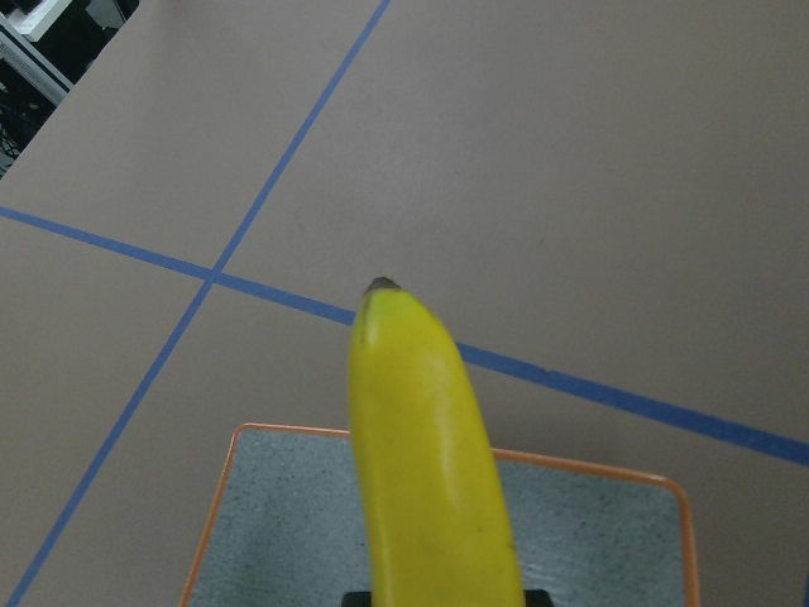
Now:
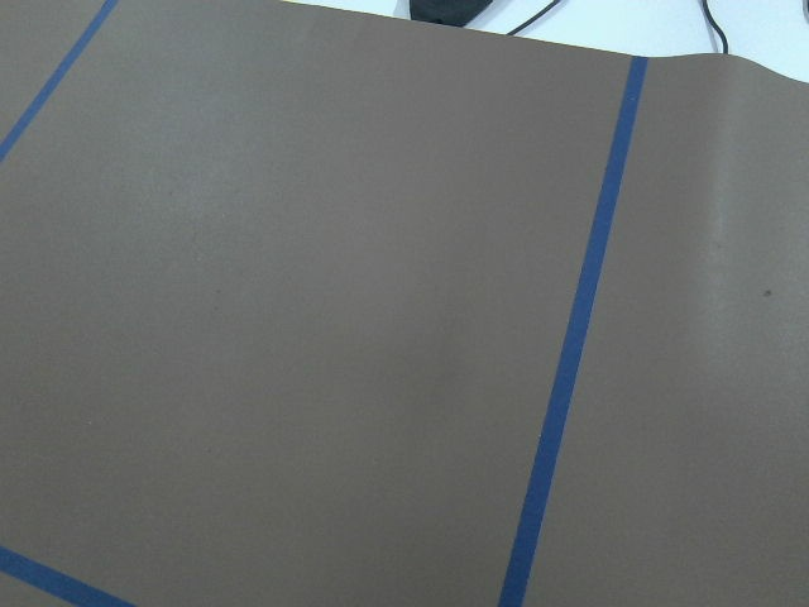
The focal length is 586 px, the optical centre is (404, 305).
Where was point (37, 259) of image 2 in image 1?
[380, 131]
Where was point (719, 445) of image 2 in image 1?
out of view
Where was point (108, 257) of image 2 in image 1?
[436, 121]
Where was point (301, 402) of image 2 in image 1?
[622, 200]
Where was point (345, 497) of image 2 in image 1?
[675, 265]
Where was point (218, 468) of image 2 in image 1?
[550, 253]
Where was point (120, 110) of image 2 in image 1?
[433, 22]
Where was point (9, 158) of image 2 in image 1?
[349, 70]
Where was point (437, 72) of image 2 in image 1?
out of view
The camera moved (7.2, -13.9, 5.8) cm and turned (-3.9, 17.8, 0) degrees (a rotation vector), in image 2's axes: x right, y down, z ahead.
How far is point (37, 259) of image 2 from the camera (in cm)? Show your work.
In image 1: (380, 131)
Lens distortion: small
With the camera's turn undone = (380, 131) rotated by (3.9, -17.8, 0) degrees = (186, 73)
Parallax in y = 73 - 259 = -186 px
Pixels from centre = 73 - 305 = -232 px
Depth = (focal length * move down - pixels from centre * move ahead) / parallax = (586 * (-13.9) - (-232) * 5.8) / (-186) = (-8145.4 - (-1345.6)) / (-186) = -6799.8 / (-186) = 36.6 cm
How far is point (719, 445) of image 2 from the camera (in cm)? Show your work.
In image 1: out of view, so can't triangulate
Estimated depth ~ 28.0 cm
